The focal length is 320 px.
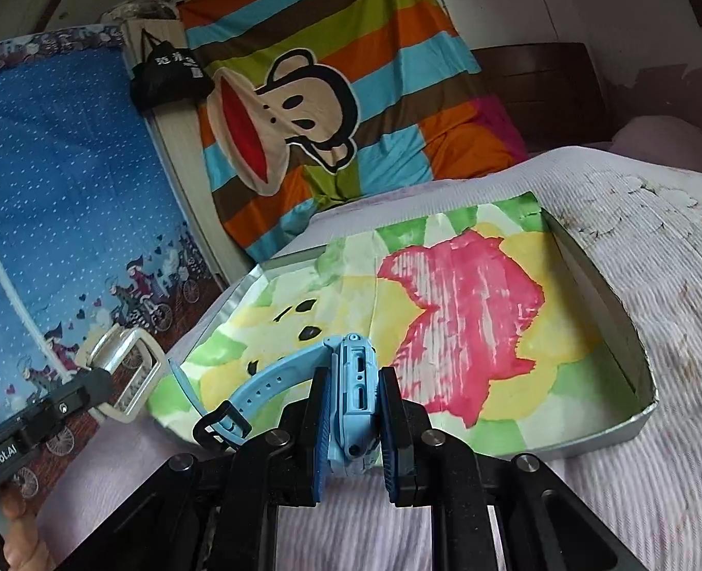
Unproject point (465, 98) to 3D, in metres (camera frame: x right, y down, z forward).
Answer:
(0.474, -0.780, 1.086)

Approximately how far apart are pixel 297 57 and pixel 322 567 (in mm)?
1669

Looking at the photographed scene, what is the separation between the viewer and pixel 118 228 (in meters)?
0.800

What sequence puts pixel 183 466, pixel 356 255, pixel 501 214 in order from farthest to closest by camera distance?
pixel 356 255 → pixel 501 214 → pixel 183 466

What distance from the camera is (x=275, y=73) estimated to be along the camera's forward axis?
48.61 inches

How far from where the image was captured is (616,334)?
14.9 cm

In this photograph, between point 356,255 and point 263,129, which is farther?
point 263,129

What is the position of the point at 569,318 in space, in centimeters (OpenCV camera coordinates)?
(16.4, 2.3, 19.5)

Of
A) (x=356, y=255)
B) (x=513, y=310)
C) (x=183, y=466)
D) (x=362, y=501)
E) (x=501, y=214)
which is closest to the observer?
(x=183, y=466)

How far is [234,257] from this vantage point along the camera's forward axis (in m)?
1.416

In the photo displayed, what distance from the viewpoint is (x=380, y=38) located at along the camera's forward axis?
1.102 metres

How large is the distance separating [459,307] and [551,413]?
124 millimetres

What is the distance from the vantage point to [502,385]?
0.595ft

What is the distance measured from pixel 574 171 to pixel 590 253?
0.505 ft

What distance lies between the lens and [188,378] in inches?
9.57

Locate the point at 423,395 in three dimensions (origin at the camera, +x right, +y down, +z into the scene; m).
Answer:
(0.048, 0.073, 0.197)

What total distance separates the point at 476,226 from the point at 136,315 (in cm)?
95.8

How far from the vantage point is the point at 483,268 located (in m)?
0.274

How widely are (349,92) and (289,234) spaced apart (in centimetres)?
70.2

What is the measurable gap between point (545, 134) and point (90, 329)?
6.231 ft

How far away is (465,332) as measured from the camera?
0.753ft

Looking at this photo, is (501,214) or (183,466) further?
(501,214)
